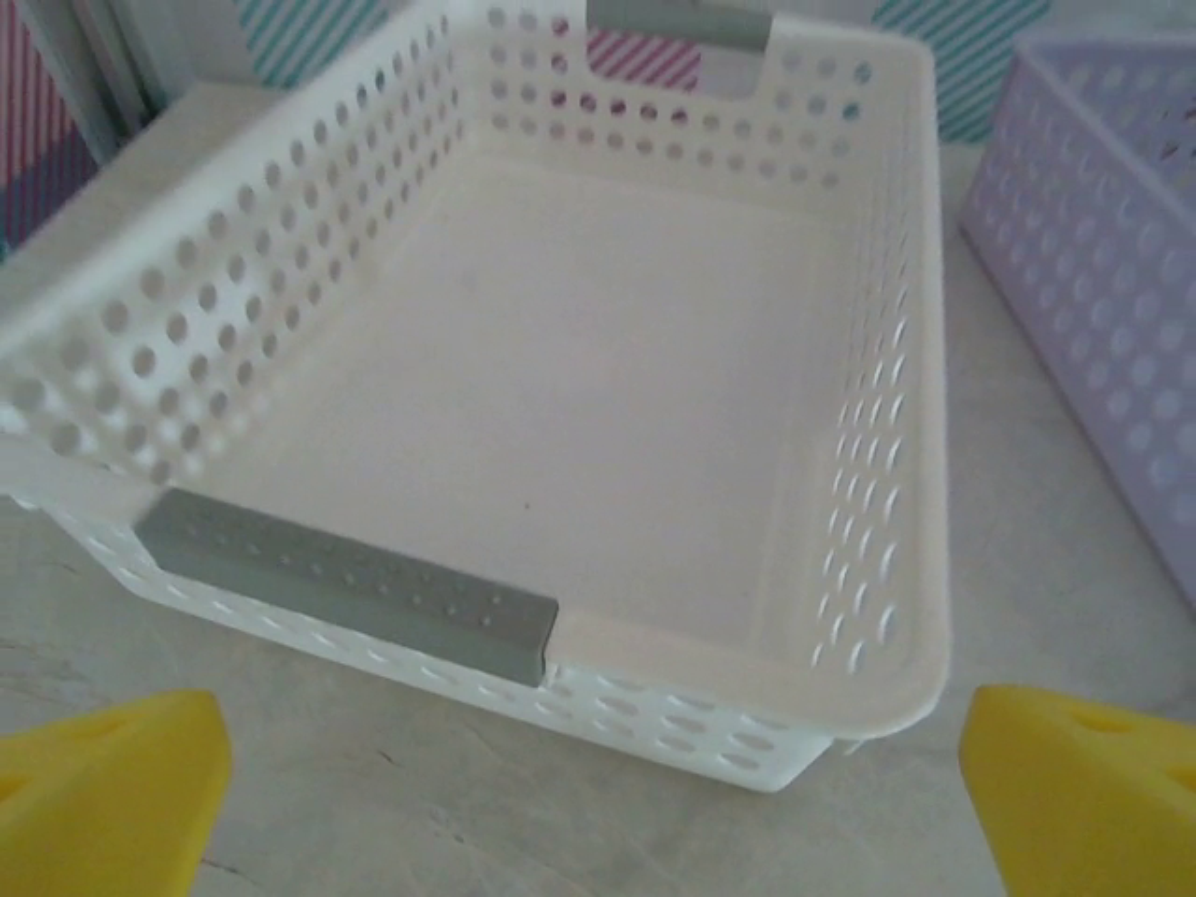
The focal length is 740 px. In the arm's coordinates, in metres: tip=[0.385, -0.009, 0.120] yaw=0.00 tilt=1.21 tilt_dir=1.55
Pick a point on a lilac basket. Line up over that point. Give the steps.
Lilac basket: at (1081, 204)
Going straight down, the gripper lands: below the image
Error right in the image ≈ 0.174 m
Error up in the image ≈ 0.200 m
Image right, in the arm's axes = (cos(yaw), sin(yaw)) = (cos(0.00), sin(0.00)) = (1.000, 0.000)
Image up, in the arm's axes = (-sin(yaw), cos(yaw)) = (0.000, 1.000)
Move = error right × image right + error up × image up = 0.174 × (1.000, 0.000) + 0.200 × (0.000, 1.000) = (0.174, 0.200) m
Goal = tip + move = (0.385, -0.009) + (0.174, 0.200) = (0.559, 0.191) m
Distance to move = √(0.174² + 0.200²) = 0.265 m
Lined up before the move (within 0.02 m)? 0.265 ≥ 0.02, so no
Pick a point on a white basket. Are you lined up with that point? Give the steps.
White basket: at (505, 316)
Going straight down, the gripper lands: below the image
Error right in the image ≈ -0.029 m
Error up in the image ≈ 0.203 m
Image right, in the arm's axes = (cos(yaw), sin(yaw)) = (cos(0.00), sin(0.00)) = (1.000, 0.000)
Image up, in the arm's axes = (-sin(yaw), cos(yaw)) = (0.000, 1.000)
Move = error right × image right + error up × image up = -0.029 × (1.000, 0.000) + 0.203 × (0.000, 1.000) = (-0.029, 0.203) m
Goal = tip + move = (0.385, -0.009) + (-0.029, 0.203) = (0.356, 0.194) m
Distance to move = √((-0.029)² + 0.203²) = 0.205 m
Lined up (within 0.02 m)? 0.205 ≥ 0.02, so no
